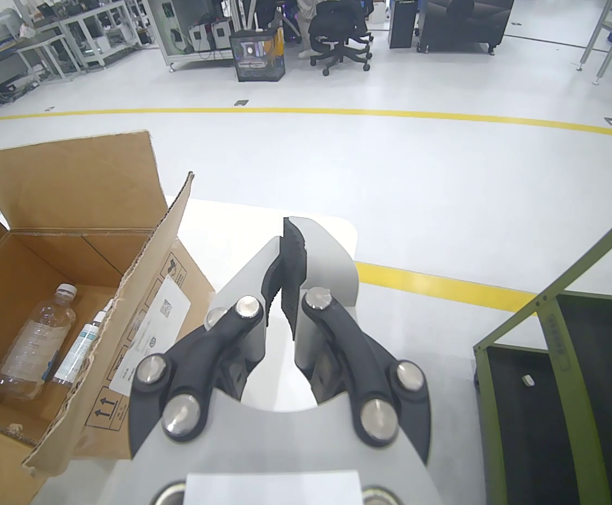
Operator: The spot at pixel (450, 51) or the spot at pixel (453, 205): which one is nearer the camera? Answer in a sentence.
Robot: Comparing the spot at pixel (450, 51) and the spot at pixel (453, 205), the smaller distance from the camera belongs to the spot at pixel (453, 205).
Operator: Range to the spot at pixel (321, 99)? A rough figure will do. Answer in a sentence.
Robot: The spot at pixel (321, 99) has a depth from the camera of 2.2 metres.
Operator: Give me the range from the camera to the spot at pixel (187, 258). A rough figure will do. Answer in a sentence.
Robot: From where the picture was taken, the spot at pixel (187, 258) is about 0.4 metres away.
